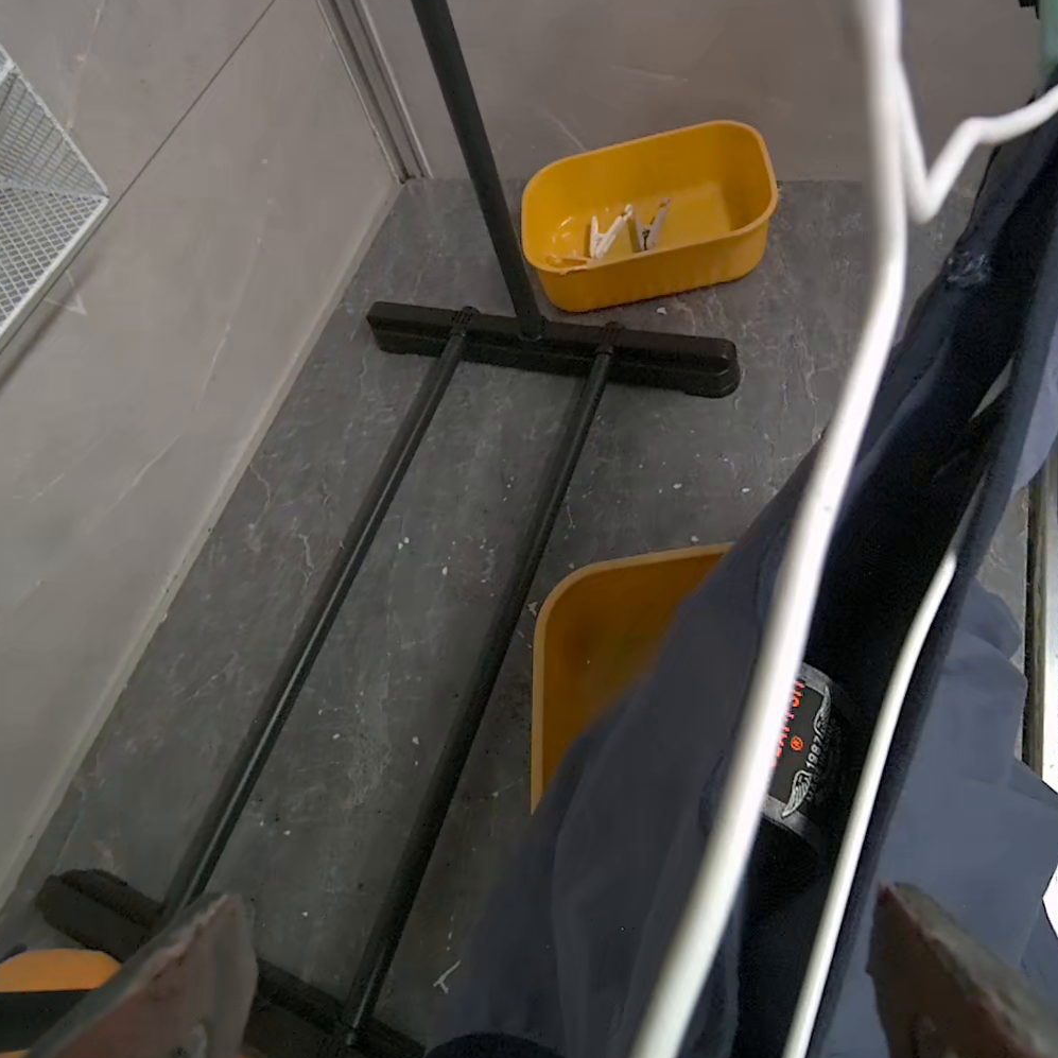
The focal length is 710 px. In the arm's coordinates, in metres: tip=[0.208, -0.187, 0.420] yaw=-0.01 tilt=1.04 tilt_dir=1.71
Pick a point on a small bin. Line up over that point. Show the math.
Small bin: pixel (602, 626)
Going straight down, the gripper lands at: (721, 992)
Error right in the image ≈ -0.059 m
Error up in the image ≈ 0.223 m
Image right, in the arm's axes = (cos(yaw), sin(yaw)) = (cos(-0.01), sin(-0.01)) = (1.000, -0.010)
Image up, in the arm's axes = (-sin(yaw), cos(yaw)) = (0.010, 1.000)
Move = error right × image right + error up × image up = -0.059 × (1.000, -0.010) + 0.223 × (0.010, 1.000) = (-0.057, 0.224) m
Target = tip + move = (0.208, -0.187) + (-0.057, 0.224) = (0.151, 0.037) m
Distance to move = √((-0.057)² + 0.224²) = 0.231 m
Already lined up (within 0.02 m)? 0.231 ≥ 0.02, so no
